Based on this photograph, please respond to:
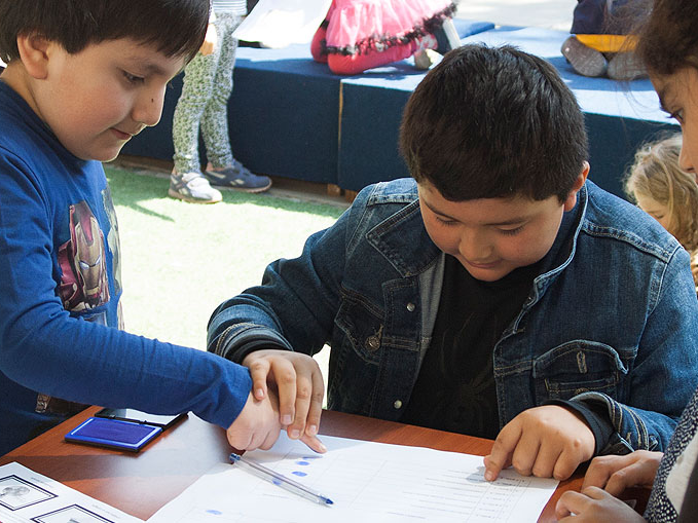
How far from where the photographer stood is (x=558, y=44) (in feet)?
16.2

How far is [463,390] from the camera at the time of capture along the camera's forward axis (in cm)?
133

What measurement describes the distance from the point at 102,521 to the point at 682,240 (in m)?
1.76

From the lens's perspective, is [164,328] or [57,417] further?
[164,328]

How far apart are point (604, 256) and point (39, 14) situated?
764mm

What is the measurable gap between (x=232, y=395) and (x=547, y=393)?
43 cm

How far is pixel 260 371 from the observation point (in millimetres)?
1129

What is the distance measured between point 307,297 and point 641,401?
47 cm

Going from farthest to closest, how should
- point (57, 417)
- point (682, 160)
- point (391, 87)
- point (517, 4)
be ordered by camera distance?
point (517, 4), point (391, 87), point (57, 417), point (682, 160)

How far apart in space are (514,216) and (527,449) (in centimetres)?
29

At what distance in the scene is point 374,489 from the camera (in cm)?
100

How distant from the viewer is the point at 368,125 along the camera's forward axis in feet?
13.4

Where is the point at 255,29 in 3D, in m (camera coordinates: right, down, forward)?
(-0.43, -1.08, 4.50)

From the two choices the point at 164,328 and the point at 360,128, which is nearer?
the point at 164,328

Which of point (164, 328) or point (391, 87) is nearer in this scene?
point (164, 328)

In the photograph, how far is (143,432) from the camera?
3.63 feet

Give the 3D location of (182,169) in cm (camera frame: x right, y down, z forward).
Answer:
(-72, -40, 421)

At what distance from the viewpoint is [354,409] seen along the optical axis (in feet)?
4.46

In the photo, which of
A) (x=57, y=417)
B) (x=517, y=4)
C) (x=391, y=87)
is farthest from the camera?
(x=517, y=4)

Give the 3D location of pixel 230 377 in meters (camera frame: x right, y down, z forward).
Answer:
(-0.13, 0.13, 1.08)

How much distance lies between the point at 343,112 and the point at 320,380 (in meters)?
3.06

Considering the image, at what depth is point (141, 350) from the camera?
1037 millimetres

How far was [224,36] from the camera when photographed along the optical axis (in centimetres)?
411
